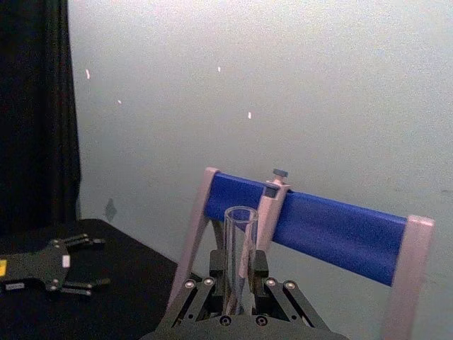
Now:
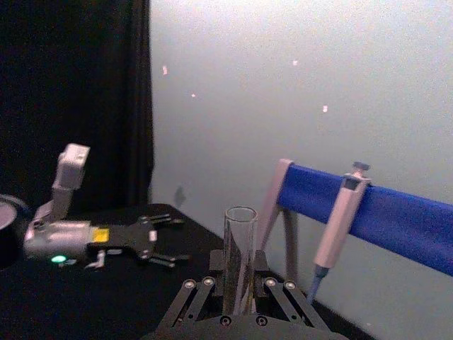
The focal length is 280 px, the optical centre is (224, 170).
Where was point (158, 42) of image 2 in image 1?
[79, 44]
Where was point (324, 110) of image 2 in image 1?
[249, 117]
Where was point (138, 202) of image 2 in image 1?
[63, 220]
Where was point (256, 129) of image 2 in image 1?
[185, 137]
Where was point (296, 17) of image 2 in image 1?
[217, 24]
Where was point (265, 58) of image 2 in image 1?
[189, 64]
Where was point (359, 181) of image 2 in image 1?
[279, 188]
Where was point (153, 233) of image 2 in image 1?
[66, 258]
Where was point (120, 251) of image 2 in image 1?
[22, 284]
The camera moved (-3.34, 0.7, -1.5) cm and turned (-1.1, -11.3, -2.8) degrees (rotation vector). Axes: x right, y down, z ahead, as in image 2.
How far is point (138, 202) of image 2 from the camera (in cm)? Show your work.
In image 1: (63, 220)
Lens distortion: small
Corrected for the turn = (63, 220) rotated by (1.1, 11.3, 2.8) degrees = (128, 204)
Disparity in x = 128 − 138 = -10 px
Pixels from centre = 128 − 224 = -96 px
Depth = (focal length × move right − pixels from centre × move ahead) ÷ disparity = (280 × (-3.34) − (-96) × (-1.5)) ÷ (-10) = (-935.2 − 144) ÷ (-10) = -1079.2 ÷ (-10) = 107.9 cm
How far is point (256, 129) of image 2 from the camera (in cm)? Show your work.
In image 1: (185, 137)
Lens distortion: small
Corrected for the turn = (185, 137) rotated by (1.1, 11.3, 2.8) degrees = (242, 131)
Disparity in x = 242 − 256 = -14 px
Pixels from centre = 242 − 224 = 18 px
Depth = (focal length × move right − pixels from centre × move ahead) ÷ disparity = (280 × (-3.34) − 18 × (-1.5)) ÷ (-14) = (-935.2 − (-27)) ÷ (-14) = -908.2 ÷ (-14) = 64.9 cm
